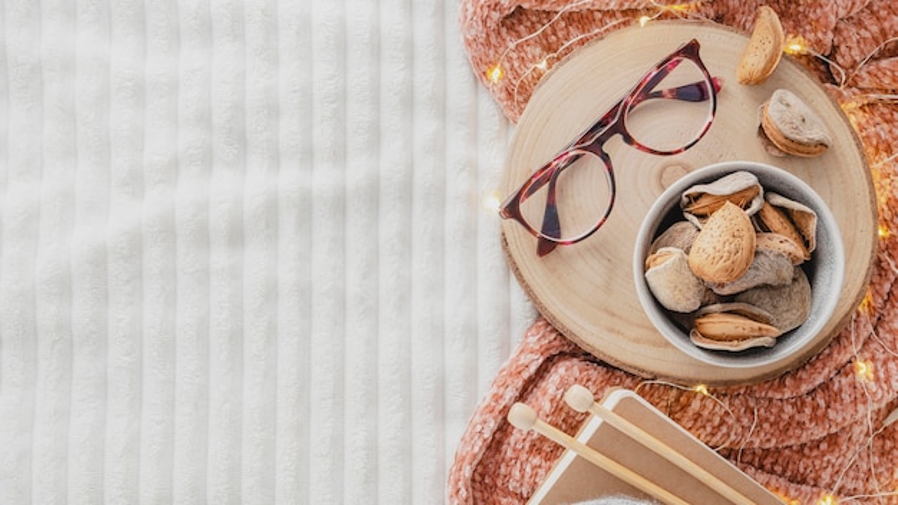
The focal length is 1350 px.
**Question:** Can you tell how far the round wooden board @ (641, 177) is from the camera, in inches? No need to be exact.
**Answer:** The camera is 29 in from the round wooden board @ (641, 177).

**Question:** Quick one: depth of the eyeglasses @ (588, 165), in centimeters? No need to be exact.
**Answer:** 74 cm, roughly.

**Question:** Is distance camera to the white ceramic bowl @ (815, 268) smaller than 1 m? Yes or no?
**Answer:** Yes.

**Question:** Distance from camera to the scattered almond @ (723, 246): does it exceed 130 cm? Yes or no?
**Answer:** No.

